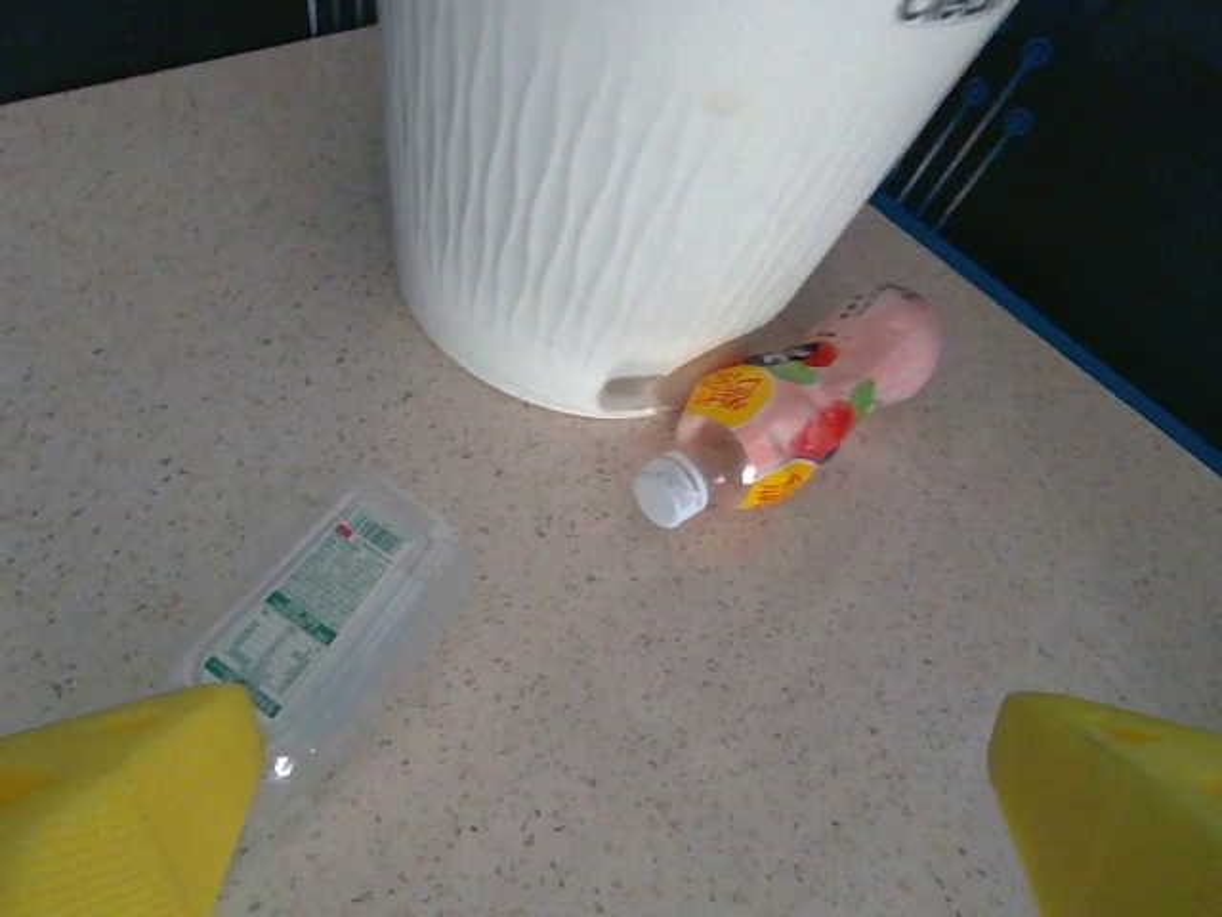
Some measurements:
Input: Does the pink bottle located at (766, 419) surpass 0.04 m in width?
Options: Yes | No
Output: Yes
